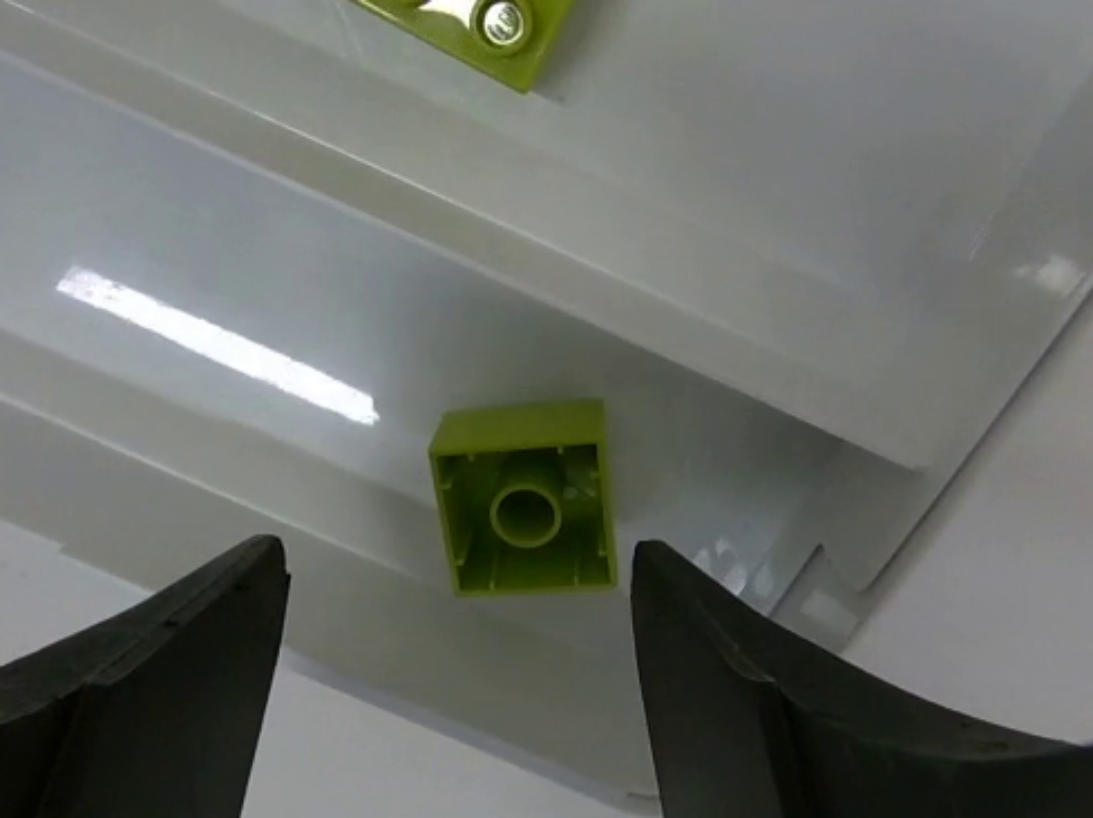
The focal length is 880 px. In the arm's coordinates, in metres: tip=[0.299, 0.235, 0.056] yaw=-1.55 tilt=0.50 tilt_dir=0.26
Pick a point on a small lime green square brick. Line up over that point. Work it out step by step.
Small lime green square brick: at (521, 472)
Going straight down, the gripper lands at: (471, 509)
Offset right in the image ~ 0.009 m
Offset up in the image ~ 0.008 m
Image right, in the arm's axes = (cos(yaw), sin(yaw)) = (cos(-1.55), sin(-1.55)) = (0.021, -1.000)
Image up, in the arm's axes = (-sin(yaw), cos(yaw)) = (1.000, 0.021)
Move = offset right * image right + offset up * image up = 0.009 * (0.021, -1.000) + 0.008 * (1.000, 0.021) = (0.008, -0.009) m
Goal = tip + move = (0.299, 0.235) + (0.008, -0.009) = (0.307, 0.226) m
Length of the move = sqrt(0.008**2 + (-0.009)**2) = 0.012 m
Lined up already (within 0.02 m)? 0.012 < 0.02, so yes
